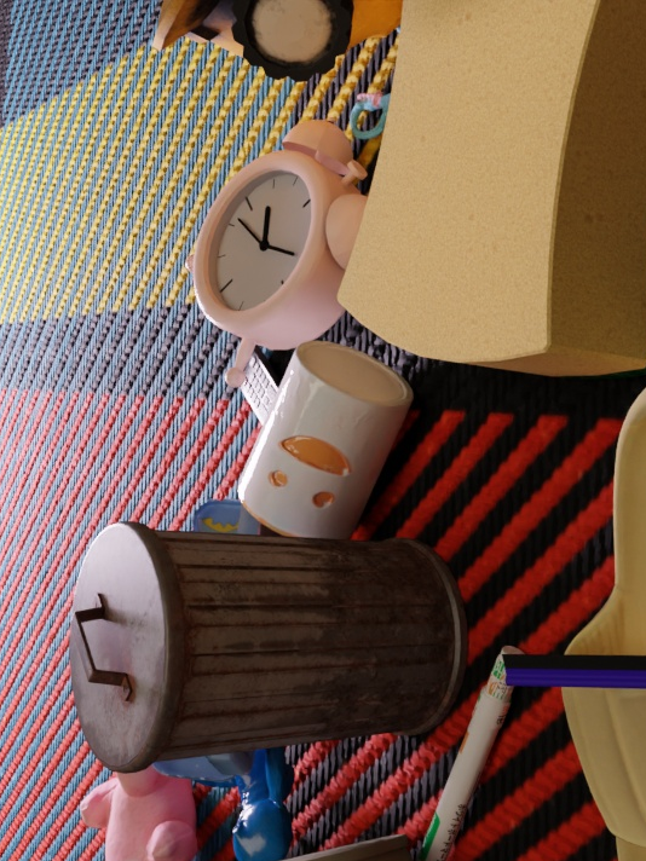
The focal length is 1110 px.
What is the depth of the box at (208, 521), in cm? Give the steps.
Opposite edges: (238, 501), (202, 780)
Physical size ≈ 19.2 cm
Size in the image = sqrt((238 - 202)^2 + (780 - 501)^2) = 281 px
Depth = focal length * physical size / size in the image = 1110 * 19.2 / 281 = 75.8 cm
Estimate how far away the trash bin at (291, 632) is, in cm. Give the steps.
Opposite edges: (68, 647), (467, 647)
Physical size ≈ 22.7 cm
Size in the image = 467 - 68 = 399 px
Depth = focal length * physical size / size in the image = 1110 * 22.7 / 399 = 63.2 cm
